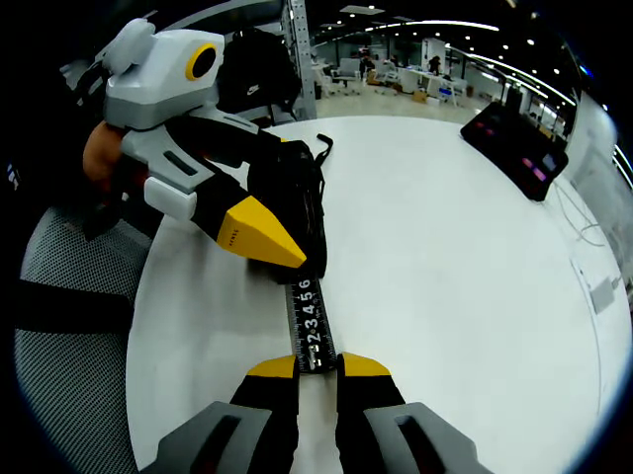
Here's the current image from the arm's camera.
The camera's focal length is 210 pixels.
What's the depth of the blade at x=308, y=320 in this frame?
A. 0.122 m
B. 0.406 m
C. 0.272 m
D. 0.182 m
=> A.
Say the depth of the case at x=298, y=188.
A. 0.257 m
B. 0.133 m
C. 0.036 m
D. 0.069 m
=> B.
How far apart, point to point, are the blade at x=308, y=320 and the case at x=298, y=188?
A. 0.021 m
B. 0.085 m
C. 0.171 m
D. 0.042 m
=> B.
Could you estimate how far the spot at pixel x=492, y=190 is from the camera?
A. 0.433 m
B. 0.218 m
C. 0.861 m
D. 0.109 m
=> B.
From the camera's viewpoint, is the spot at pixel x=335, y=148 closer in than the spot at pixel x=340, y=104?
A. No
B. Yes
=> B.
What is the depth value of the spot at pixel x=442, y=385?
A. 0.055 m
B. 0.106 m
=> B.
